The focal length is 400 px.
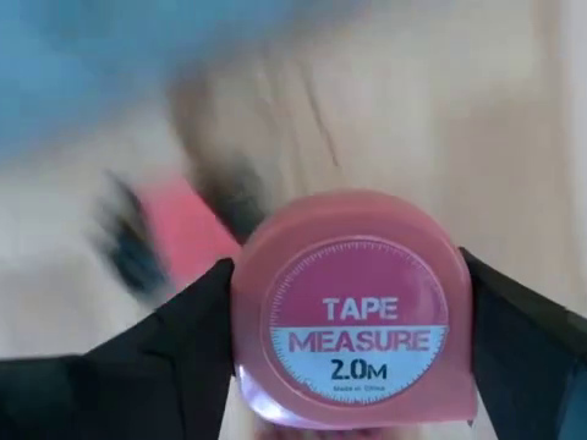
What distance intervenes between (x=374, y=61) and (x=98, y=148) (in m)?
0.101

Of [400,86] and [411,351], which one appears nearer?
[411,351]

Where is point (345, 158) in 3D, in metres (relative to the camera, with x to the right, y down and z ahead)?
(0.018, -0.022, 0.139)

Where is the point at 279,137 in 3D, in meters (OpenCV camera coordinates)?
(-0.005, -0.029, 0.139)

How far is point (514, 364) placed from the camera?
0.070 metres

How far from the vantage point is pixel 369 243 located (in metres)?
0.085

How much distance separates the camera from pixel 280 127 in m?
0.138

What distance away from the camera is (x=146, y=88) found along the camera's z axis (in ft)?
0.454

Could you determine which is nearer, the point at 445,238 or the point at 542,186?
the point at 445,238

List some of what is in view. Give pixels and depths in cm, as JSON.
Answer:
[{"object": "pink tape measure", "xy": [350, 311], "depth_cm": 8.6}]

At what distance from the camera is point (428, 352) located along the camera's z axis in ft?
0.283

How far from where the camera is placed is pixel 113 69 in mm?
138

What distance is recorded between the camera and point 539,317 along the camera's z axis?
0.071 m

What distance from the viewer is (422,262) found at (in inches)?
3.36

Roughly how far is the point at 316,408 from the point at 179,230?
0.082 metres

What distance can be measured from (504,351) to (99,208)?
0.135 m

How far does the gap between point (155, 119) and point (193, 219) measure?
1.47 inches

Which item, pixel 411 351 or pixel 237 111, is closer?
pixel 411 351
